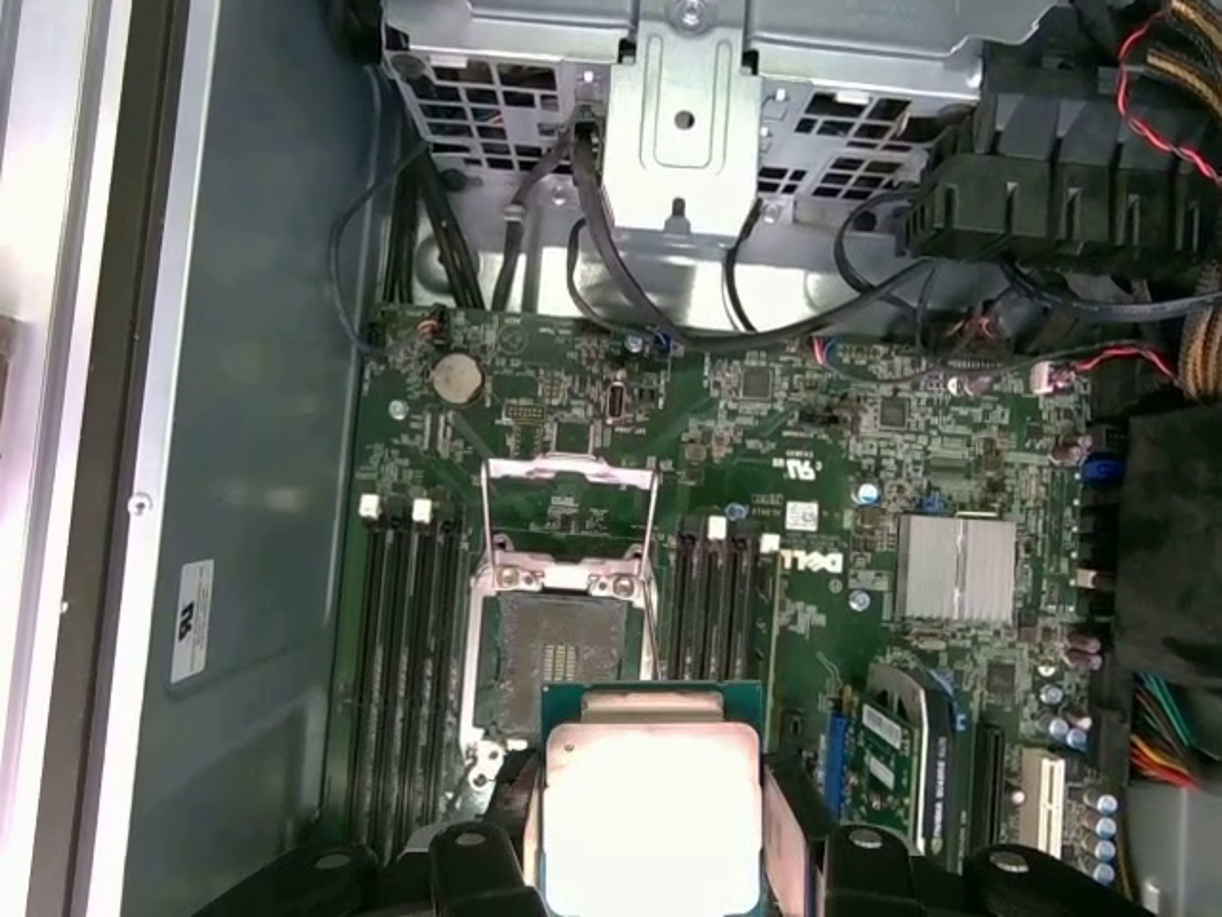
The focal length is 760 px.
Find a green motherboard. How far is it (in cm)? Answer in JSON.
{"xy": [854, 545], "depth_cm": 31.3}
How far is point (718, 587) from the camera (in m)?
0.31
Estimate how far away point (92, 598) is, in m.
0.16
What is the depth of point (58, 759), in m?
0.15
